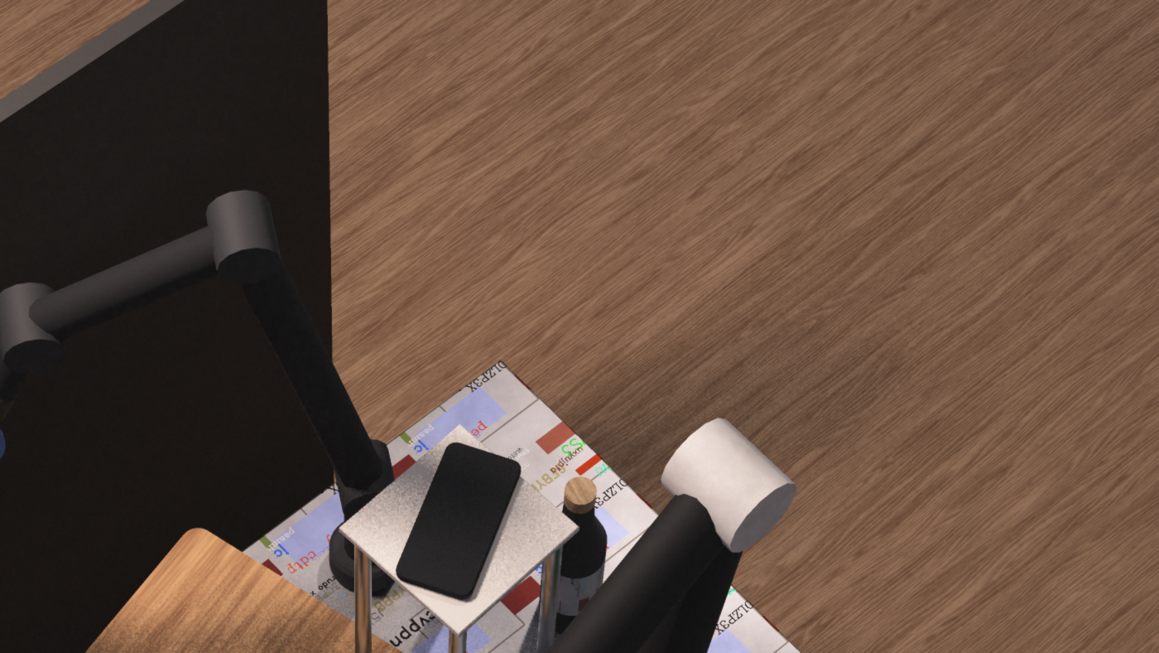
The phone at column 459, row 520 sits 3.40m from the camera.
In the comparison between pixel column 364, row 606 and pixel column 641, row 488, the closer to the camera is pixel column 364, row 606.
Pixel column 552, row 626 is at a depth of 3.56m.
